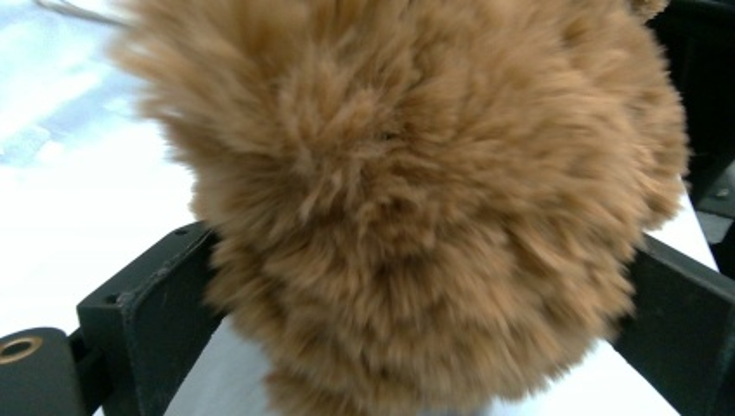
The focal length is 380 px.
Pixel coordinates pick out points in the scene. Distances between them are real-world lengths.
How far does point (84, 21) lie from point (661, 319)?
0.365 metres

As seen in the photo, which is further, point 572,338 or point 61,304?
point 61,304

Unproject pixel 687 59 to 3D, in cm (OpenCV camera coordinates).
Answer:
(29.4, -13.6, 34.3)

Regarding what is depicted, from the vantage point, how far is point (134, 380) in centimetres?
6.1

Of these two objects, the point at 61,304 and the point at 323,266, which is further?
the point at 61,304

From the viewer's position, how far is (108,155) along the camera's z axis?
0.625ft

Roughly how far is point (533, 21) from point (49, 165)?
0.220 m

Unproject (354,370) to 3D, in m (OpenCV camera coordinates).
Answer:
(-0.002, 0.028, 0.066)

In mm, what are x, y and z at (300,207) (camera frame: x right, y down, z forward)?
(-11, 0, 62)

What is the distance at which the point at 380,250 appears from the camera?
0.061 meters

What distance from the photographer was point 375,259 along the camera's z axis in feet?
0.201

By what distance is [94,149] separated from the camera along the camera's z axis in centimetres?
19.2

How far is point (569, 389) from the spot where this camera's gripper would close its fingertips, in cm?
8.9

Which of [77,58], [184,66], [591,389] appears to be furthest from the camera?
[77,58]

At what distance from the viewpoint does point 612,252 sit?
69 millimetres

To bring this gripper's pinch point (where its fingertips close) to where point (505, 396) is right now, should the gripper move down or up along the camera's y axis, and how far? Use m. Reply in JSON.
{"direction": "down", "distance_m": 0.026}

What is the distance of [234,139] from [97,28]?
0.957 ft

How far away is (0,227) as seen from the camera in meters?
0.159

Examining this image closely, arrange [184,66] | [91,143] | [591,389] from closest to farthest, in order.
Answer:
[184,66] < [591,389] < [91,143]

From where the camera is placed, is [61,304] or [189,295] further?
[61,304]

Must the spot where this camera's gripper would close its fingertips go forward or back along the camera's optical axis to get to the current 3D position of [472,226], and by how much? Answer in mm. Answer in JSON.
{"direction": "back", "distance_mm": 52}

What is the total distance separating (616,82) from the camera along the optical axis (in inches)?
2.78

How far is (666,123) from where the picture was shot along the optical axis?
7.7 centimetres

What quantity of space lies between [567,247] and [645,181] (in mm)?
26

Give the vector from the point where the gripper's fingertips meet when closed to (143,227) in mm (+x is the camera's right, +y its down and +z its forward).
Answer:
(-109, 1, 52)

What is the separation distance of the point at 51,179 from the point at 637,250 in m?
0.231
